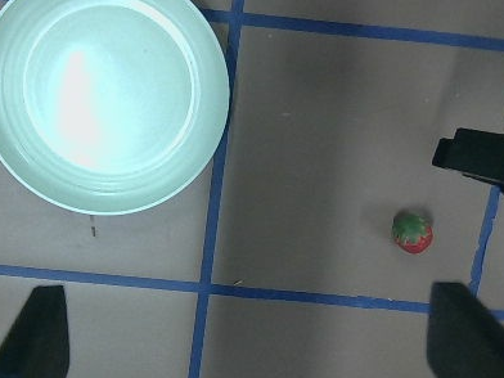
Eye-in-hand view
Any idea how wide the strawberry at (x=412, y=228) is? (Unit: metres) 0.031
